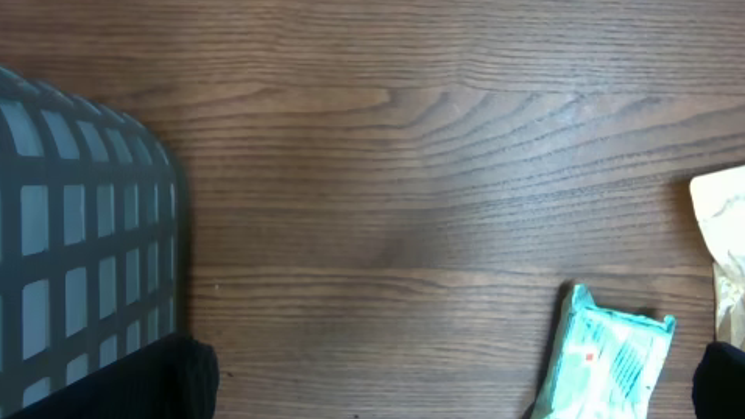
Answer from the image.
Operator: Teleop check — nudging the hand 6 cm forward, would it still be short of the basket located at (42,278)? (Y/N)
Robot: Y
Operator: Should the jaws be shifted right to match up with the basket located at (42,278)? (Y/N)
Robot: N
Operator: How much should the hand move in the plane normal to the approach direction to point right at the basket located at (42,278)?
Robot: left by 14.6 cm / down by 3.8 cm
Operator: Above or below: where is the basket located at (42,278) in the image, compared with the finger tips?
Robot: above
